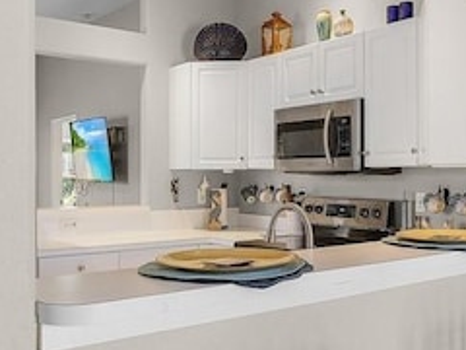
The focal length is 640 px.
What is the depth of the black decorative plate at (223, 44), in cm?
458.2
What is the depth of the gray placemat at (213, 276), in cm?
133.2
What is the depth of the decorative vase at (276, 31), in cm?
437.9
